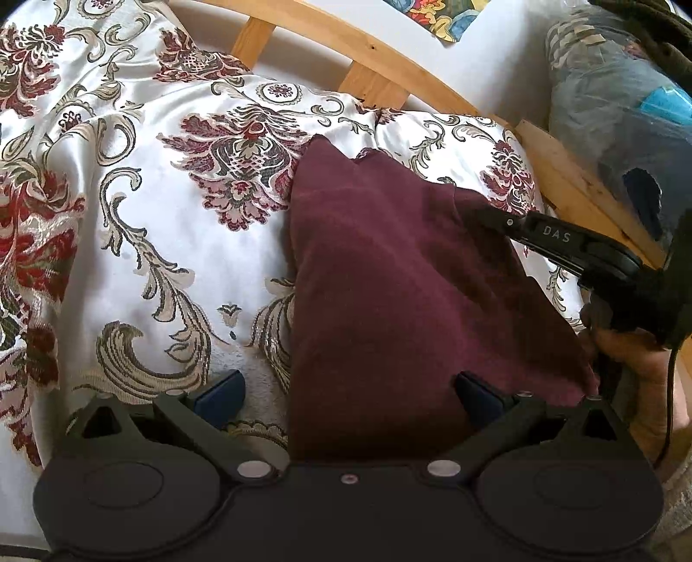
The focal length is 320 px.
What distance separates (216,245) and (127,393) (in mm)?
120

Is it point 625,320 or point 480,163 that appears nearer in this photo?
point 625,320

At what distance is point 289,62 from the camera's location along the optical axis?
1.355 ft

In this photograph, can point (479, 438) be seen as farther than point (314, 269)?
No

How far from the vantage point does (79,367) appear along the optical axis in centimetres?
10.2

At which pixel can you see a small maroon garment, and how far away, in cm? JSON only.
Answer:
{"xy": [389, 277], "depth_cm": 17.0}

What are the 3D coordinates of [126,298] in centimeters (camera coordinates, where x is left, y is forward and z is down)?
(11.7, 14.1, -0.1)

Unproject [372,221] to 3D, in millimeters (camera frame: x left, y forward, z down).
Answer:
(-15, 206, -50)

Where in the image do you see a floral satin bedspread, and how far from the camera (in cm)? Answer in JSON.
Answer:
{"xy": [152, 216], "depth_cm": 18.2}

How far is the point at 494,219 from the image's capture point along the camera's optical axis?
21.2cm

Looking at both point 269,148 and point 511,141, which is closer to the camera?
point 269,148

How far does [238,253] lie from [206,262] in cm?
2.5

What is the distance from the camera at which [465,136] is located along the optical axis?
1.439ft

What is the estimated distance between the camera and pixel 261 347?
0.579 ft

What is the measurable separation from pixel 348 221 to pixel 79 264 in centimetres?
16.0

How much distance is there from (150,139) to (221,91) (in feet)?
0.49

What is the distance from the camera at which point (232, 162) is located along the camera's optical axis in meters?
0.26

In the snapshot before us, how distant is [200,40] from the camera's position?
0.34m

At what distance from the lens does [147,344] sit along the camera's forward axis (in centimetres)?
13.2
